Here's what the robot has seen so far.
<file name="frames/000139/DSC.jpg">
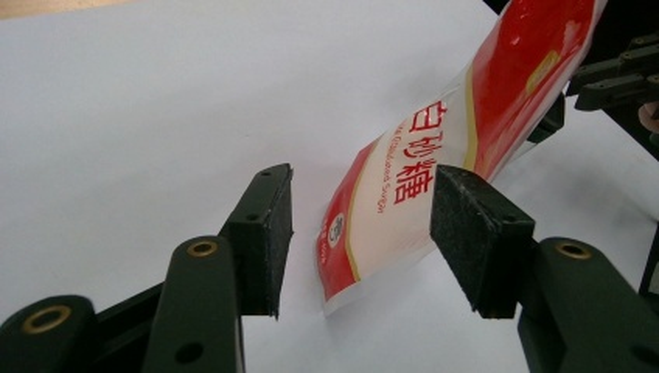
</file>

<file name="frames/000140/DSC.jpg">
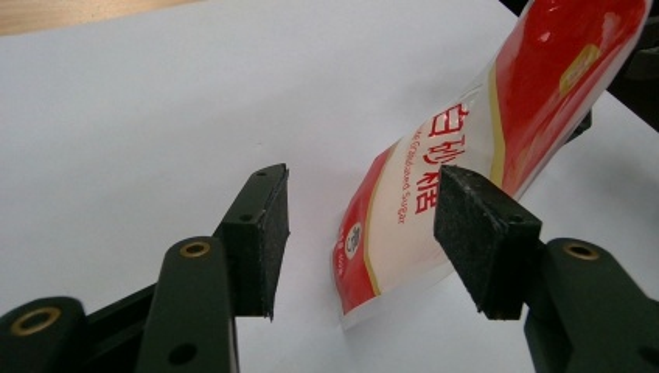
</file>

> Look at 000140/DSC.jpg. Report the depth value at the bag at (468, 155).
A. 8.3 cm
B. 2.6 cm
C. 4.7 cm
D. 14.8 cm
D
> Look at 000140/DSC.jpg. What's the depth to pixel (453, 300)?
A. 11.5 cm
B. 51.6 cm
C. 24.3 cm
C
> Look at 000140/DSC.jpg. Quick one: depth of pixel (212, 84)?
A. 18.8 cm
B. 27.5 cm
B
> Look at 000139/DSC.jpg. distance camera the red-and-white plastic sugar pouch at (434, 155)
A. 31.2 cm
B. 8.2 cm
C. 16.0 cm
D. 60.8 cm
C
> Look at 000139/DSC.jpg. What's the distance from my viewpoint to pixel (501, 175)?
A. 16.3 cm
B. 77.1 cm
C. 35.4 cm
C
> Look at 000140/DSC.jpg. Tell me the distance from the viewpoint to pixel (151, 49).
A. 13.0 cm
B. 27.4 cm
B
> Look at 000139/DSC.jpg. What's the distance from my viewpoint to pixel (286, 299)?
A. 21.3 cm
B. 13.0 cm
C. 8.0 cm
A
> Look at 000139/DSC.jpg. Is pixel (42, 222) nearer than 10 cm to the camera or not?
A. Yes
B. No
B
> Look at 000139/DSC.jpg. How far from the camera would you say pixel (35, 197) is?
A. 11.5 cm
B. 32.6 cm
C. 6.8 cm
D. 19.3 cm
D
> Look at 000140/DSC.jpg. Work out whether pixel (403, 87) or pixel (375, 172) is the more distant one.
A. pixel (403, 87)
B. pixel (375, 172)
A
